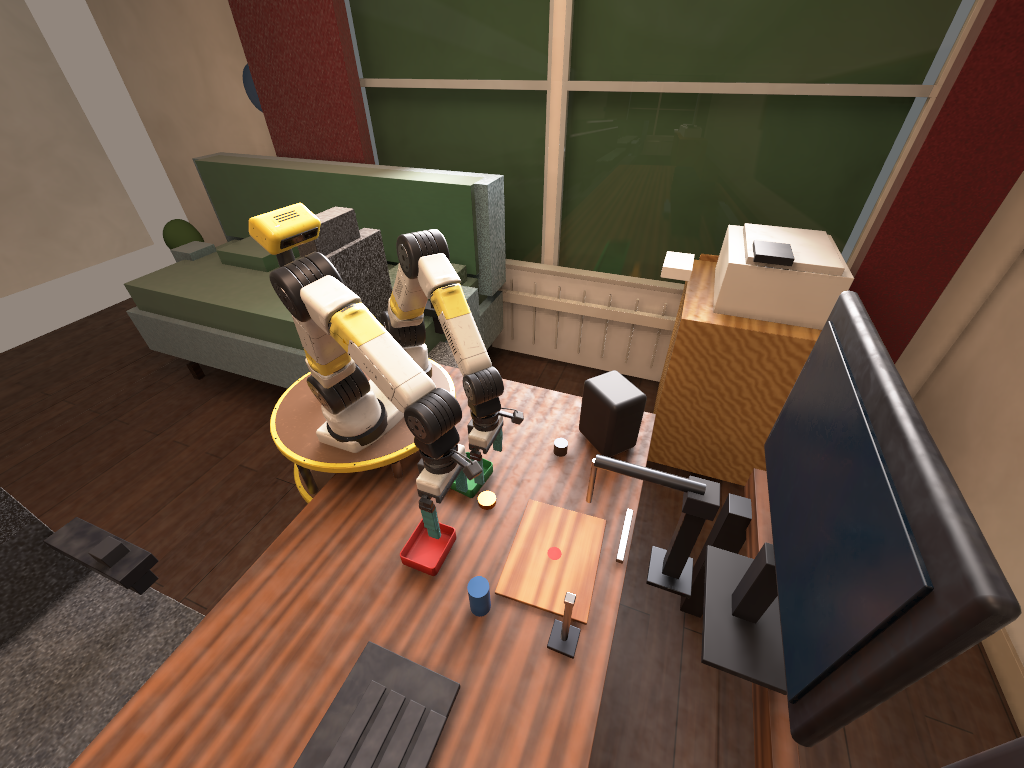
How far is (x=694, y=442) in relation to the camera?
2.113 m

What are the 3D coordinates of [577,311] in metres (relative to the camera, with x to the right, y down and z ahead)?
(0.410, -0.454, 2.687)

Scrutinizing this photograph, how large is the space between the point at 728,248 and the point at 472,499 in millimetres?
1464

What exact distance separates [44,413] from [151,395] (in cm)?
59.5

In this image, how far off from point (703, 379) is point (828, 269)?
60.2 centimetres

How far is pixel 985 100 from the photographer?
156.0 cm

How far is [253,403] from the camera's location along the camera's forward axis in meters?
2.779

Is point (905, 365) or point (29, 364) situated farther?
point (29, 364)

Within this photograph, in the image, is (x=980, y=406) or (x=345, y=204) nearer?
(x=980, y=406)

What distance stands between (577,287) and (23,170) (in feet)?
17.322

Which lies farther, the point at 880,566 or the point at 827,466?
the point at 827,466

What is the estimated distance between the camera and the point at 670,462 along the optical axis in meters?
2.245

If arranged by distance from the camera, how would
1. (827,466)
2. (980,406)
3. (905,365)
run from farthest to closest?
(905,365)
(980,406)
(827,466)

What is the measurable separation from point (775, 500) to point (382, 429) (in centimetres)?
98.1

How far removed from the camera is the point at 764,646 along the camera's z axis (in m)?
0.907

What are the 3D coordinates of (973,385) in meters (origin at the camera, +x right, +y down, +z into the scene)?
(2.143, 0.007, 1.993)

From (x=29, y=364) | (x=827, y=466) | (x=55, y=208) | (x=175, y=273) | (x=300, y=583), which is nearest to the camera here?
(x=827, y=466)

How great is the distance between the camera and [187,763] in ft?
2.565

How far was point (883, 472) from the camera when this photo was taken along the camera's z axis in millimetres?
521

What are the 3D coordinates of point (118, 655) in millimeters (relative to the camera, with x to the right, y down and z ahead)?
(-1004, 692, 1095)

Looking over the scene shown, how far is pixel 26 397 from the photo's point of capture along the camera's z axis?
2.853 meters

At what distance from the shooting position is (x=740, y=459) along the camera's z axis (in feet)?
6.795

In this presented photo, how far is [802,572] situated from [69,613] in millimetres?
1776
